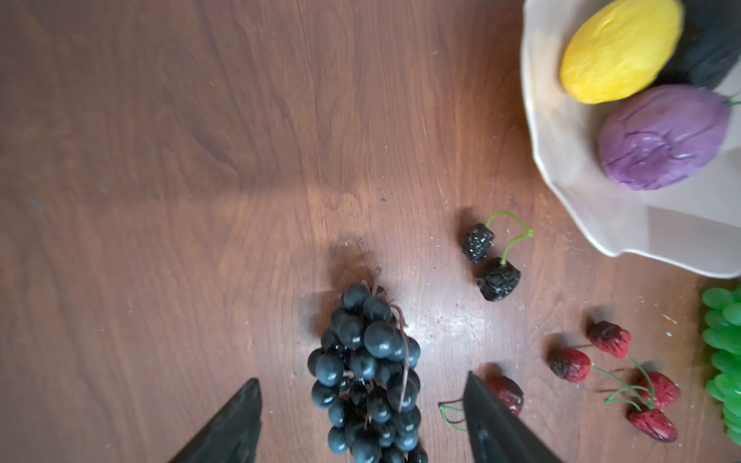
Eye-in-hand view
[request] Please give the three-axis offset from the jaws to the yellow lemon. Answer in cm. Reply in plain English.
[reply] It's 15.2 cm to the right, 11.4 cm up and 11.9 cm forward.
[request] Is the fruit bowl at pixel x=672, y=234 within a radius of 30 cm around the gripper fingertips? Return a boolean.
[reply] true
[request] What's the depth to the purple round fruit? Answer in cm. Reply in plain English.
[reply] Approximately 15.7 cm.
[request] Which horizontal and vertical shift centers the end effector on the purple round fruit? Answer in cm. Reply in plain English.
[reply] Adjust 18.3 cm to the right and 7.0 cm up.
